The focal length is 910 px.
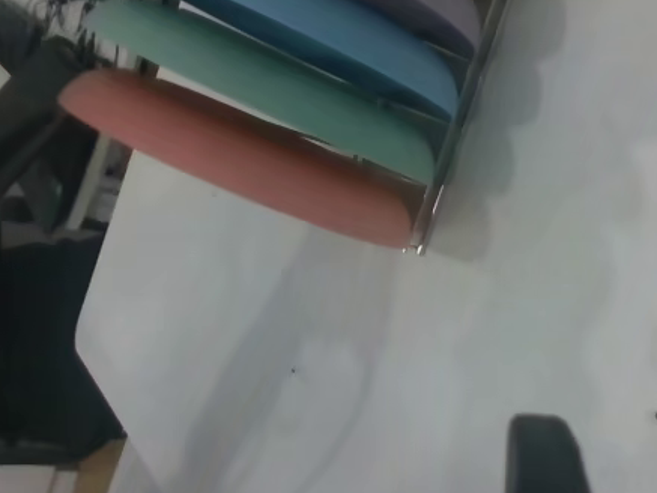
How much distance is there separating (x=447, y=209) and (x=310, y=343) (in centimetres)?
14.9

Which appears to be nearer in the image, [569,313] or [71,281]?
[569,313]

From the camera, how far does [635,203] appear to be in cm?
41.5

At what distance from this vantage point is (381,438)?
0.532m

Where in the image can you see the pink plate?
(244, 154)

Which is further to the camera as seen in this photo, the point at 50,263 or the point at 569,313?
the point at 50,263

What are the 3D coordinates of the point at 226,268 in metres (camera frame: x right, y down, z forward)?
(-0.082, 0.018, 0.739)

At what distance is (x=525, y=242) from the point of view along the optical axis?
46.8 cm

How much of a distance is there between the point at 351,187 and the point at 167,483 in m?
0.396

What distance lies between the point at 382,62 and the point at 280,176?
70mm

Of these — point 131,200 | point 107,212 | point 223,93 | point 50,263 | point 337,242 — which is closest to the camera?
point 223,93

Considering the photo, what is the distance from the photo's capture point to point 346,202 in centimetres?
44.5

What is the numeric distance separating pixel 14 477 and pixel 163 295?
7.994ft

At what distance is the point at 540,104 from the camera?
1.578 ft

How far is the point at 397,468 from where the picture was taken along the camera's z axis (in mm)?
514

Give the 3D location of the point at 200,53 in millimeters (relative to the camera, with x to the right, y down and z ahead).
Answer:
(-55, -84, 400)

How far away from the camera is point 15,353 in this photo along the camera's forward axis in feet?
6.139

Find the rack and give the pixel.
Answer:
(475, 65)

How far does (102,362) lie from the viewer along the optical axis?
0.914 meters
